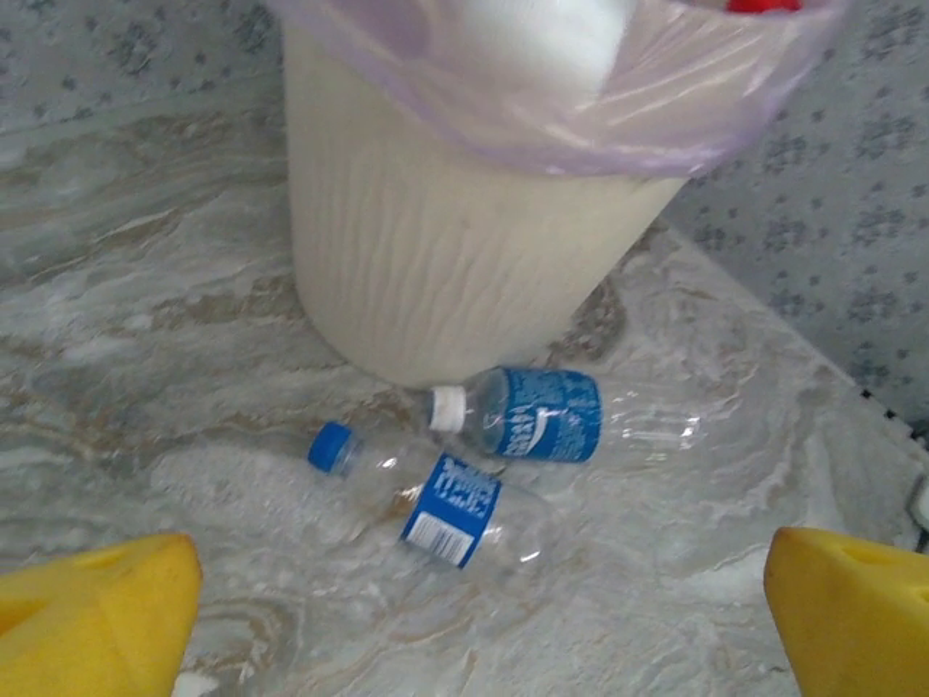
**gripper needs to line up with the bin at (x=452, y=247) — move left or right?**
Left

**In image coordinates, must the bin at (x=452, y=247) move up or down to reach the blue cap at (x=330, y=447)?**
Down

**Relative to the gripper, is the white cap at (x=447, y=410) positioned on the left or the right in this image?**
Left

**In which horizontal direction in the image must the blue cap at (x=330, y=447) be moved to line up with the gripper?**
Right

